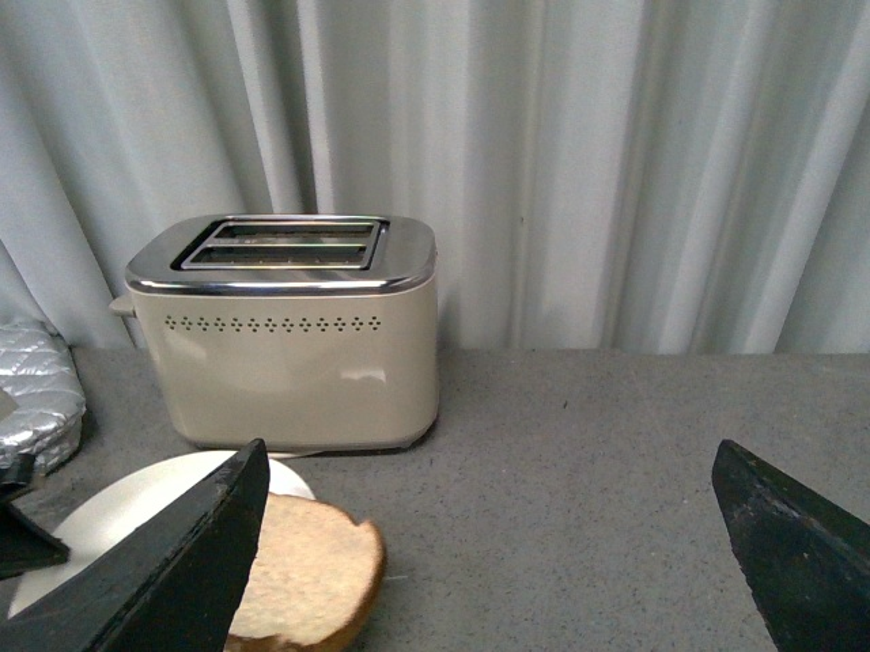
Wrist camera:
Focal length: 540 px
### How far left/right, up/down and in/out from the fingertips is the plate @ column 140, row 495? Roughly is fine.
Left by 10 inches / down by 11 inches / forward by 9 inches

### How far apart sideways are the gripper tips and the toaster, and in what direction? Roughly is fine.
Left by 5 inches

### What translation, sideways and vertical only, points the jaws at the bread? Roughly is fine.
Left by 3 inches / down by 8 inches

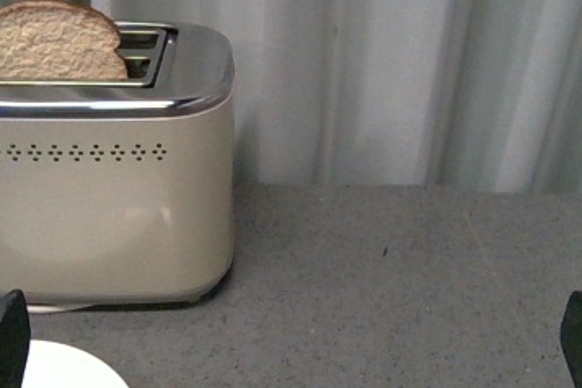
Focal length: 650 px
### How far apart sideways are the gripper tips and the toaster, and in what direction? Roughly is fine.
Left by 4 inches

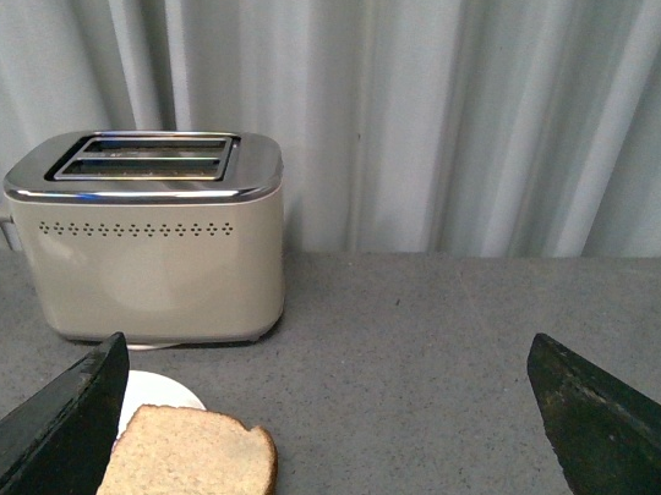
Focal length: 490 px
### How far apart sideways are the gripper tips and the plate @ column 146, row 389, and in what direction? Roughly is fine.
Left by 5 inches

